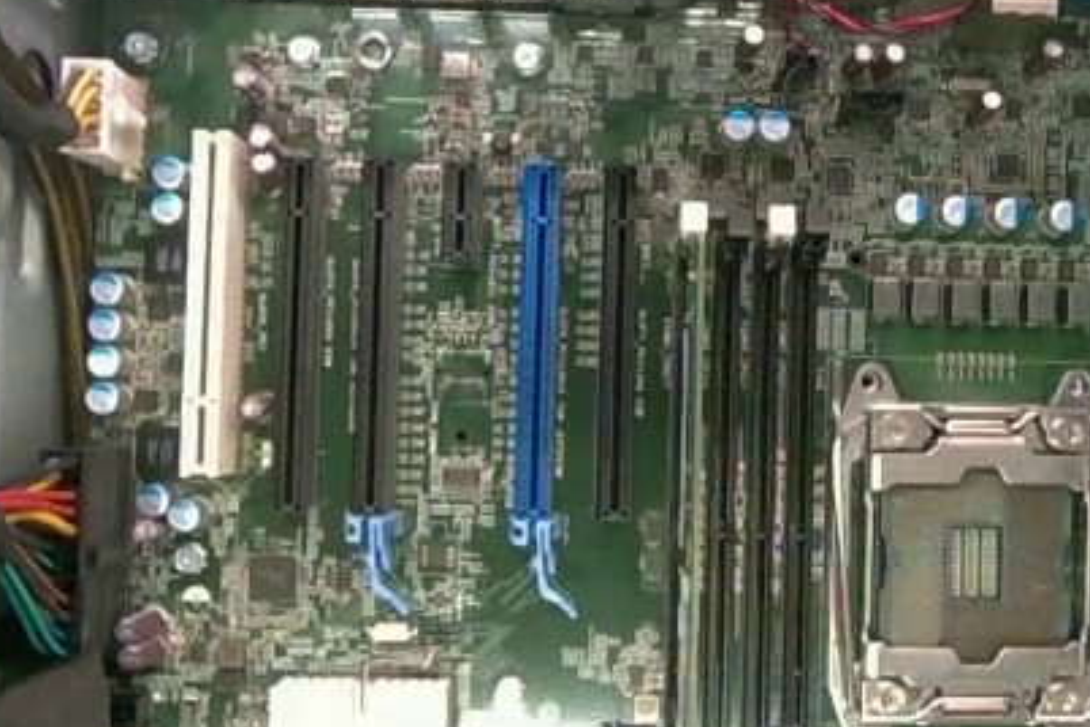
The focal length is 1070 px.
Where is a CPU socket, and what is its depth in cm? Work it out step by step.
Location: (985, 614)
Edge pixels: (980, 405), (980, 722)
Apparent size = 722 − 405 = 317 px
Physical size ≈ 8.3 cm
Distance from the camera = focal length × physical size ÷ apparent size = 1070 × 8.3 ÷ 317 = 28.0 cm
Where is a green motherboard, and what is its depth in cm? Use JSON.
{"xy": [551, 307], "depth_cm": 27.6}
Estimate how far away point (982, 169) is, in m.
0.288
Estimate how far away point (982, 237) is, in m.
0.287
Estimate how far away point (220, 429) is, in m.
0.264
